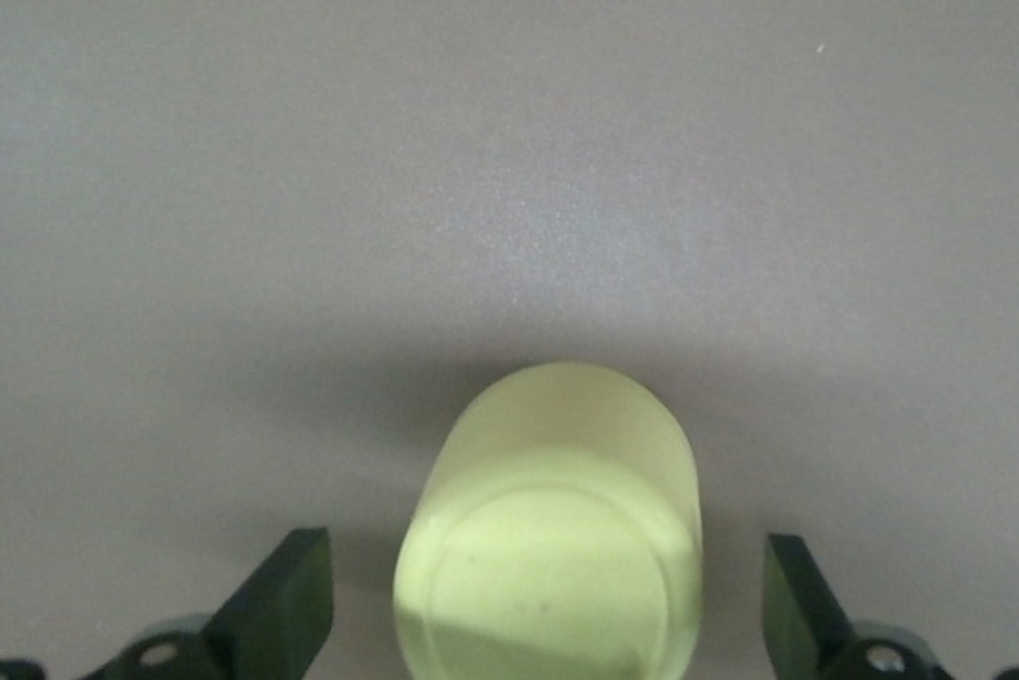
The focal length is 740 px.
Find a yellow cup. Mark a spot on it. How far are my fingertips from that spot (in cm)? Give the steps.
Where the fingertips would meet: at (554, 553), depth ≈ 16.4 cm
Yellow cup: at (562, 547), depth ≈ 12.7 cm
Forward = object depth − fingertip depth = 12.7 − 16.4 = -3.7 cm
Right of the fingertips ≈ 0.4 cm
Down from the fingertips ≈ -1.4 cm
Distance = √(forward² + right² + down²) = √((-3.7)² + 0.4² + (-1.4)²) = 4.0 cm
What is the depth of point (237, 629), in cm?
11.4
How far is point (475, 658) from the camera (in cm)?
12.7
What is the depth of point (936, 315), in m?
0.213
